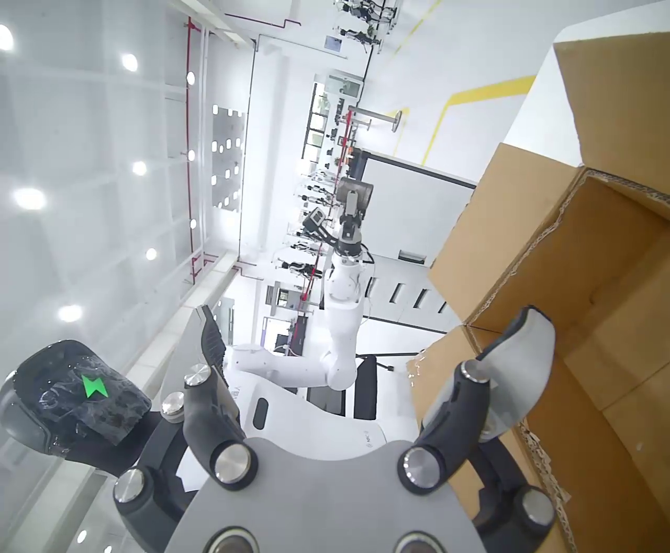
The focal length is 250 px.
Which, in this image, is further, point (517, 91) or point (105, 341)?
point (105, 341)

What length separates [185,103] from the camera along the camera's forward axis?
3.892 metres

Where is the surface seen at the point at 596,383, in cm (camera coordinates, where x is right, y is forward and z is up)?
(32.9, 32.2, -16.4)

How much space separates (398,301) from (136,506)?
1192 mm

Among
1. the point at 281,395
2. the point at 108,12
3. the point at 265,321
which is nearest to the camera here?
the point at 281,395

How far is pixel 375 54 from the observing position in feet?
13.771

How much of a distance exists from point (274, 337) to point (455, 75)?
542.1cm

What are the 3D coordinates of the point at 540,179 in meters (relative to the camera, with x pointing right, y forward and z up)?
(0.214, 0.283, 0.088)

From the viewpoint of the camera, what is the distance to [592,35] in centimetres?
42.1

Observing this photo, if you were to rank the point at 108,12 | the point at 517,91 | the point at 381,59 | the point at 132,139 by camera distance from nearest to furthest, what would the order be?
the point at 517,91
the point at 108,12
the point at 132,139
the point at 381,59

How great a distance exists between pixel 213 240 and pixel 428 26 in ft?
18.137

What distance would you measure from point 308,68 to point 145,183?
3.323 m

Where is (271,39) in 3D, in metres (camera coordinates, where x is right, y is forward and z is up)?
(-1.283, 4.237, 3.770)

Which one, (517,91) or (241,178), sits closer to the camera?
(517,91)

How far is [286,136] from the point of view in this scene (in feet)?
16.407

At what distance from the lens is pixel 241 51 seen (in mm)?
4309

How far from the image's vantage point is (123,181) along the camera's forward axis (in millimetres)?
3120

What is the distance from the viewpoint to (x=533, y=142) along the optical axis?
542 mm

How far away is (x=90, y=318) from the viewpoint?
2.986 metres

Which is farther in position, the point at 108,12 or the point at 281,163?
the point at 281,163

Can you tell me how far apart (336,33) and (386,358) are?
5.089 m

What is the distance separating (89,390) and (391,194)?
38.19 inches

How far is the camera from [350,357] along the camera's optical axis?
29.90 inches
